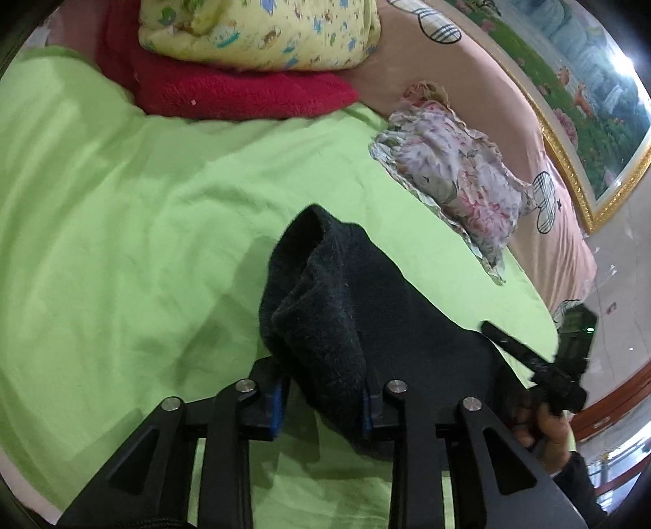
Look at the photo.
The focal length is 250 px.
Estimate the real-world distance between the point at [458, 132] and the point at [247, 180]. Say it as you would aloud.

Fifty-two centimetres.

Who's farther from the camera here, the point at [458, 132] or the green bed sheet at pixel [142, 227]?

The point at [458, 132].

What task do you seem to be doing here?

A dark cloth on the bed is being handled with grippers, probably to fold or straighten it.

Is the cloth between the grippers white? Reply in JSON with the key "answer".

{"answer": "no"}

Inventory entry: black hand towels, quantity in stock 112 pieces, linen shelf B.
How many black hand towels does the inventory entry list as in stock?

The entry lists 112 pieces in stock.

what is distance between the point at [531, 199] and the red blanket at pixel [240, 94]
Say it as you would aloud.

Seventy-four centimetres.

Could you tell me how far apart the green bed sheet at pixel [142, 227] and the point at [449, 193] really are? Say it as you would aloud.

Fifty-three centimetres.

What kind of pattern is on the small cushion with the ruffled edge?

It has a floral pattern with pink flowers.

